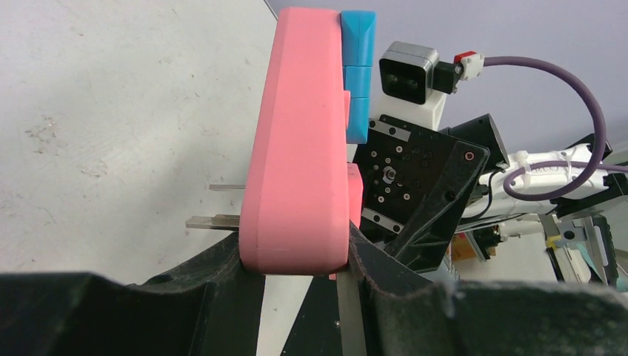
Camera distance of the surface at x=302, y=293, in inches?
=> 18.5 in
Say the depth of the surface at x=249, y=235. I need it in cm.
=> 9.4 cm
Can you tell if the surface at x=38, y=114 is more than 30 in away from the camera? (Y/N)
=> N
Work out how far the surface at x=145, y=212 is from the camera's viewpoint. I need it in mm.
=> 330 mm
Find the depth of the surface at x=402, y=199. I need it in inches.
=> 10.8 in
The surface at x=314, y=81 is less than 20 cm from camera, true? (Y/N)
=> Y
